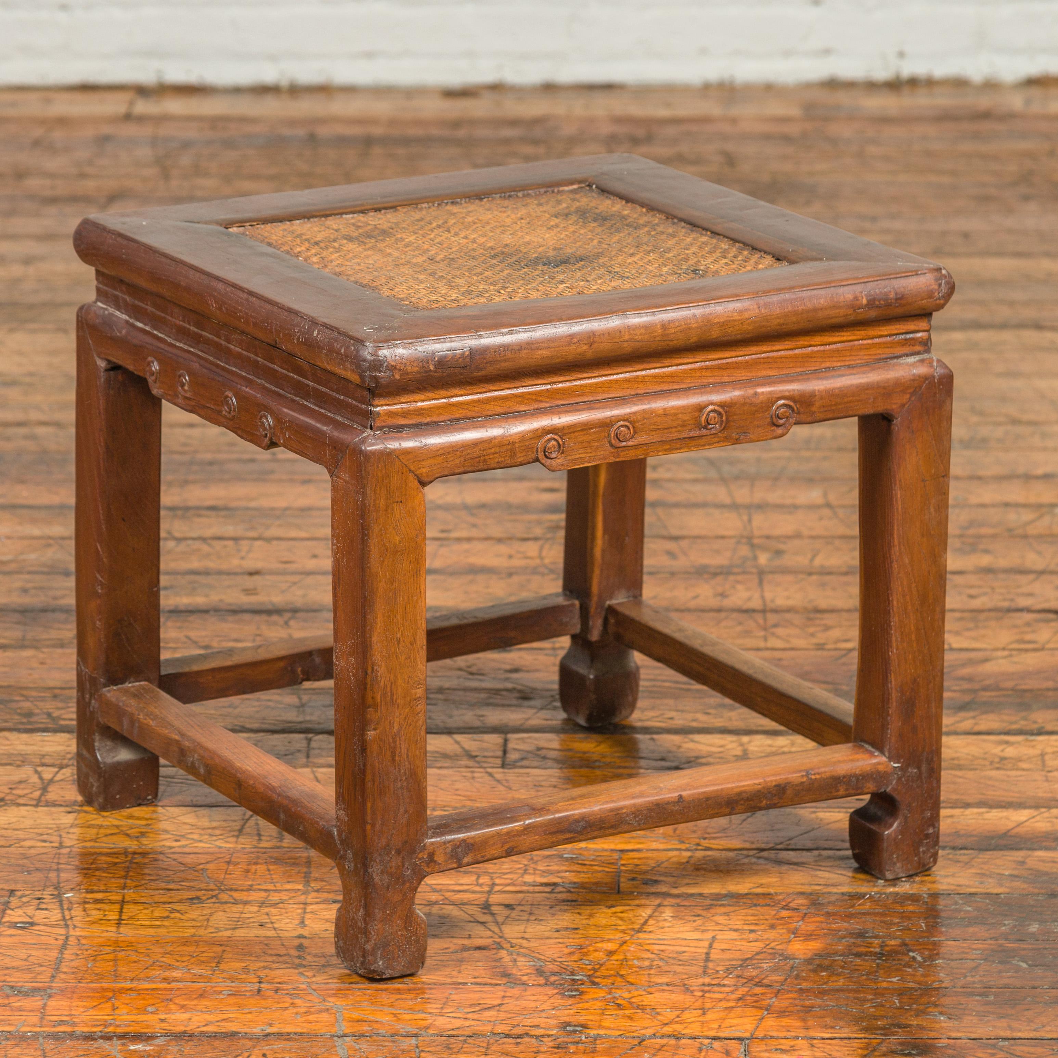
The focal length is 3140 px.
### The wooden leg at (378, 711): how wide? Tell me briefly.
I'd say 0.06 m.

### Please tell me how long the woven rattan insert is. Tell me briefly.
About 0.37 m.

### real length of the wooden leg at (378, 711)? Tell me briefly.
Maybe 0.33 m.

